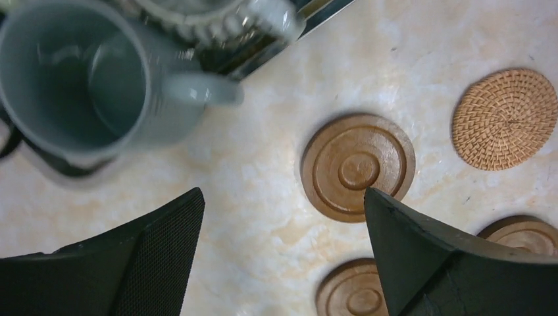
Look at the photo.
spatial distance pixel (524,128) to pixel (19,32) (mm) = 399
further back: pixel (138,226) or pixel (35,210) = pixel (35,210)
depth of pixel (195,198) (mm) = 133
